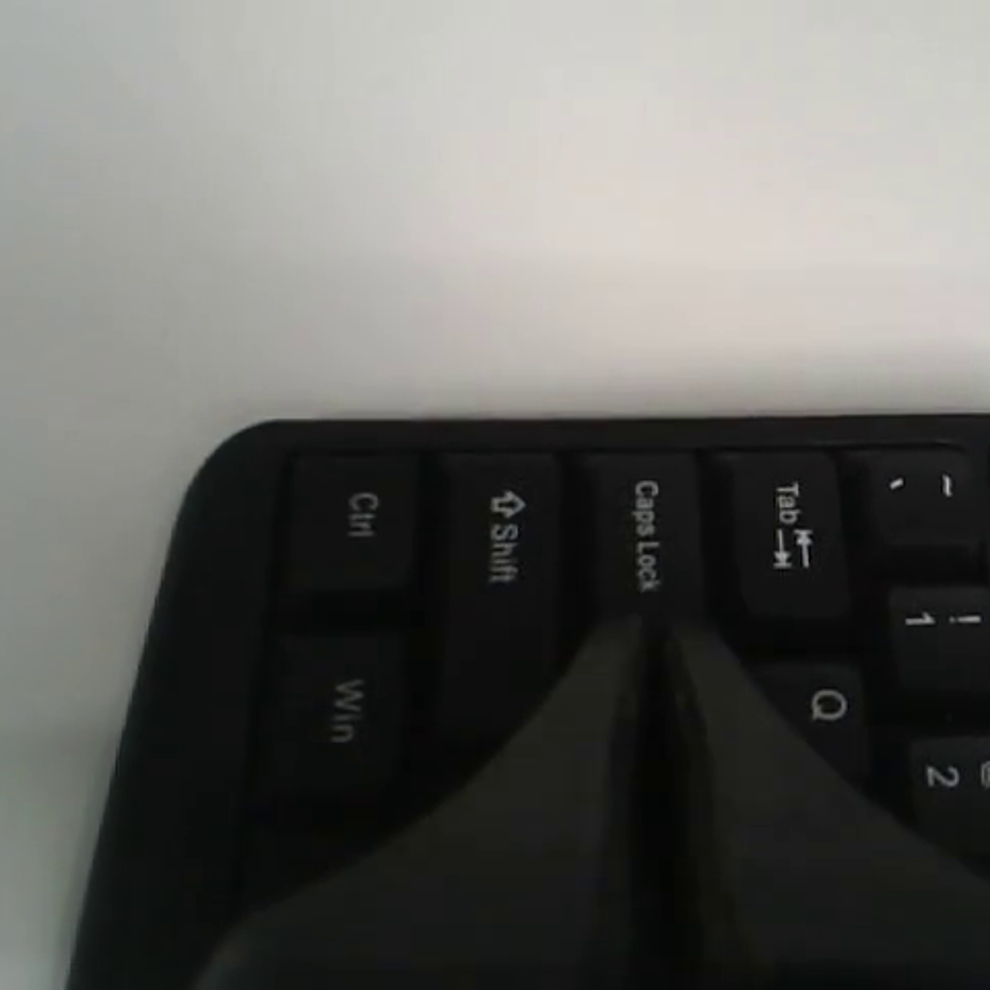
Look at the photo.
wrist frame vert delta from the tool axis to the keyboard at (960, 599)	Up by 1.0 centimeters
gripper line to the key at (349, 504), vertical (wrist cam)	Up by 2.0 centimeters
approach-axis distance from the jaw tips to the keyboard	1.6 centimeters
